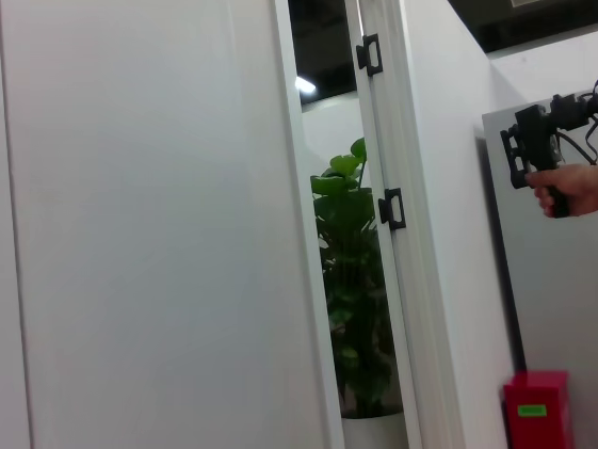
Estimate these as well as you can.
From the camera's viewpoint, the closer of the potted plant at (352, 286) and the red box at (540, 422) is the red box.
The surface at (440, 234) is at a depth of 1.9 metres.
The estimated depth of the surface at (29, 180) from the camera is 0.6 metres.
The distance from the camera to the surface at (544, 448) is 2.5 metres.
